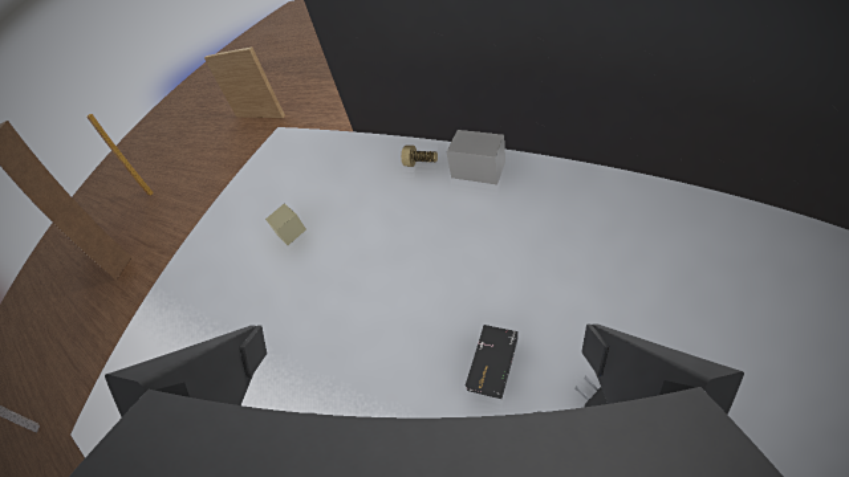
What's the left-right and up-down distance between where the gripper is pointing and the box located at column 492, row 362? Tell me briefly. -> That's 6.1cm right and 12.6cm down.
what sideways move puts the gripper in line with the box located at column 476, row 157? Tell me briefly. -> 6.5cm right, approximately.
How far off is the bolt located at column 417, row 157 from the fingertips in each gripper direction? Tell me briefly. -> Go 0.9cm left, 4.0cm up and 42.8cm forward.
Compared with the jaws, is the cube located at column 285, row 224 on the left or the right? Tell me briefly. -> I'd say left.
To aim at point column 483, row 394, where should the TCP go, across and up or down? Tell me briefly. -> 5.4cm right and 15.8cm down, then it's aligned.
How far are the fingers' ends from point column 308, row 301? Tell me briefly. -> Close to 34.5cm.
